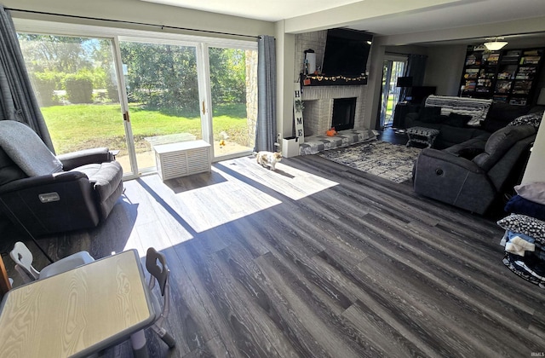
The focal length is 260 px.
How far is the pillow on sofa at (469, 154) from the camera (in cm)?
339.8
